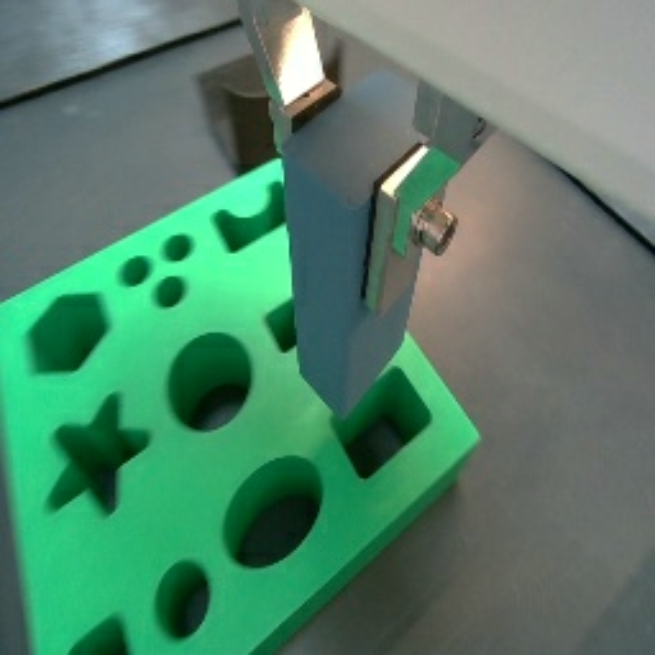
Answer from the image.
Prompt: Which one's further back, point (211,620) or point (195,149)?
Response: Point (195,149)

Prompt: Give me the range from the camera to point (346,512). Answer in metres. No need to be exact.
Response: 0.21 meters

Prompt: What is the distance between the camera and point (211,423)? Answer in metres. No need to be exact.
Response: 0.29 meters

Prompt: What's the distance from my viewpoint to point (390,116)? Answer in metres. No need to be exact.
Response: 0.13 meters

Prompt: How much more depth does point (47,88) have than point (397,182)? Answer in metres. No need to be exact.
Response: 0.37 meters

